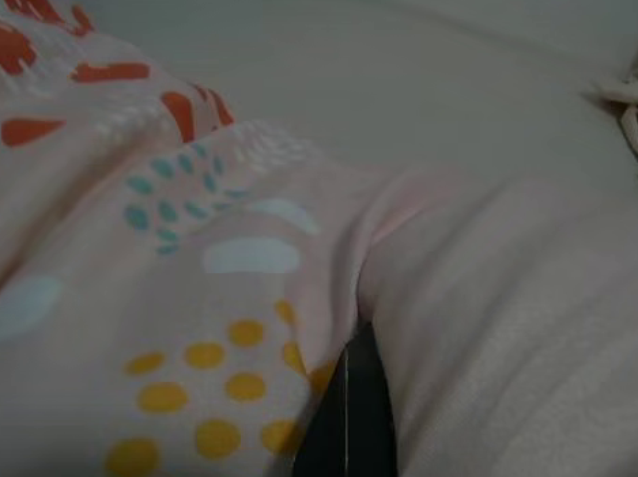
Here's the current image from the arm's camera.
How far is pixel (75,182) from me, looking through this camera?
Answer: 12.1 centimeters.
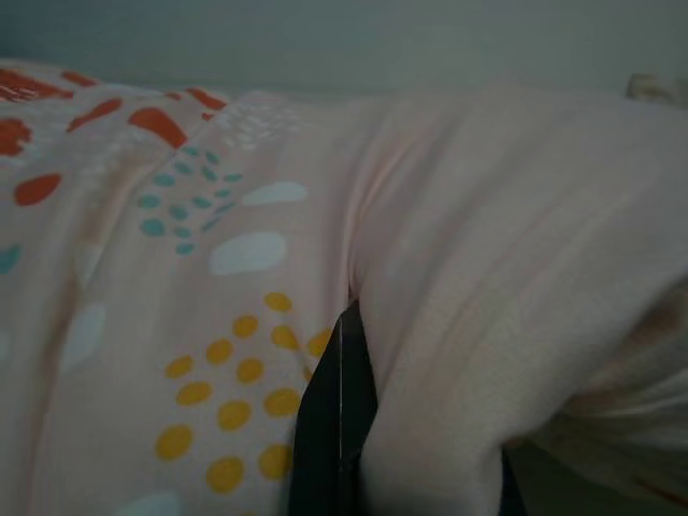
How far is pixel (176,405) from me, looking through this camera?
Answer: 8.5 centimeters.
